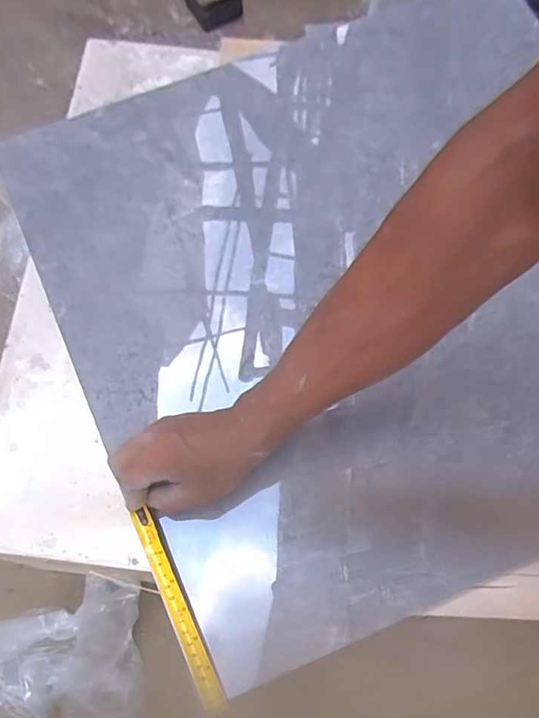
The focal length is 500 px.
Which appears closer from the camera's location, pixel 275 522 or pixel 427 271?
pixel 427 271

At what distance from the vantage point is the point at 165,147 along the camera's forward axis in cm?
61.4

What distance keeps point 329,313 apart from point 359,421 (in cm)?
14.5

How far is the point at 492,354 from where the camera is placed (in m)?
0.475

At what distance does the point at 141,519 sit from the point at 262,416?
0.141 metres

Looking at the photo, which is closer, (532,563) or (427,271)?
(427,271)

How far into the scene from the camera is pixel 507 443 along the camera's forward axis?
43.1 cm

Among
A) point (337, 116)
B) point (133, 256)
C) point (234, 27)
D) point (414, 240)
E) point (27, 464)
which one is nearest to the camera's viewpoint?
point (414, 240)

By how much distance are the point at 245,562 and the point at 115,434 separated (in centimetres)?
16.5

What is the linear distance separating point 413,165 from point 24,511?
0.519m

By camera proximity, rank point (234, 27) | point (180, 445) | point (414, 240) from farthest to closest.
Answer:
point (234, 27), point (180, 445), point (414, 240)

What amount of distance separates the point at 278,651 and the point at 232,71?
2.002 feet

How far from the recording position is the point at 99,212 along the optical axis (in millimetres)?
578

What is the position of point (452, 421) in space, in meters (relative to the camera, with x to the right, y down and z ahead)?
(0.166, 0.065, 0.444)

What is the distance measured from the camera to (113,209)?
1.895 ft

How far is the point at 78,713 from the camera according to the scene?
49.9 cm

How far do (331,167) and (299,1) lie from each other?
653 millimetres

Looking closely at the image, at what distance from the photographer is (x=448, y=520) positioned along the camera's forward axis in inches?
15.70

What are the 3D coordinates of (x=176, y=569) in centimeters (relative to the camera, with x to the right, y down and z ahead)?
(-7.8, 18.0, 38.8)

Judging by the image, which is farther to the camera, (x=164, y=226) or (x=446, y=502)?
(x=164, y=226)

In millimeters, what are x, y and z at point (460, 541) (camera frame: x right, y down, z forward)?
(164, 159, 389)

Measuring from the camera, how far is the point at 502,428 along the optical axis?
439 millimetres

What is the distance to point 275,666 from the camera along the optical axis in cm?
34.2
